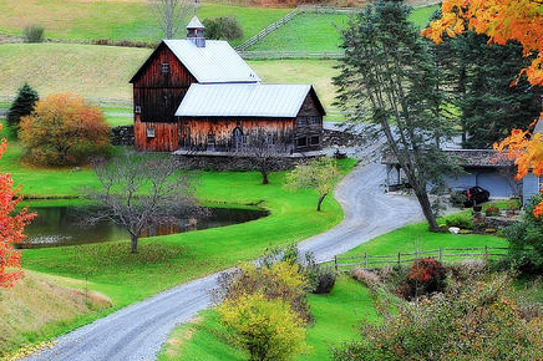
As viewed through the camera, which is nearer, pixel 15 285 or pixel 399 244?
pixel 15 285

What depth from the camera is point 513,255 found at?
42962 mm

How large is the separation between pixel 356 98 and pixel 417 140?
200 inches

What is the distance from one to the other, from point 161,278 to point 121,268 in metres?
2.92

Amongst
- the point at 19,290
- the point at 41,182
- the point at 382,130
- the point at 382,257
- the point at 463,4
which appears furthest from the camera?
the point at 41,182

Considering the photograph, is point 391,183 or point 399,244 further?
point 391,183

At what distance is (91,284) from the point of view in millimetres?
37055

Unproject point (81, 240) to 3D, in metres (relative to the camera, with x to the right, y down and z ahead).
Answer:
(-10.64, 3.39, 49.87)

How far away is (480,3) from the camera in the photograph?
921 centimetres

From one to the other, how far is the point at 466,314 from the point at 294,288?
13831 millimetres

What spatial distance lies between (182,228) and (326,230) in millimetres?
9289

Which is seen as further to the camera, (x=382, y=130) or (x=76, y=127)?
(x=76, y=127)

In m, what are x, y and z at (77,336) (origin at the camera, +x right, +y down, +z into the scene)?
(-6.19, 5.00, 28.44)

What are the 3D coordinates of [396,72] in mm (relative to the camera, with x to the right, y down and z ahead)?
(7083, -6090, 50317)

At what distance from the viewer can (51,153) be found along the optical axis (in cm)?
6811

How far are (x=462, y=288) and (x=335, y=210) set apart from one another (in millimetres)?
32906

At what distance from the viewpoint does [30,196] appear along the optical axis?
6095 cm

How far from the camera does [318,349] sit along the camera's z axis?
32.3m

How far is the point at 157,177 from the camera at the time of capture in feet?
163

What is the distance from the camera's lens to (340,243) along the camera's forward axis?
152 feet

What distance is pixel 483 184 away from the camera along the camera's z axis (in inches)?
2240

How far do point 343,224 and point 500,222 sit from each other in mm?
8803

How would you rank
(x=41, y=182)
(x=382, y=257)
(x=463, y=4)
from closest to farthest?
(x=463, y=4) < (x=382, y=257) < (x=41, y=182)
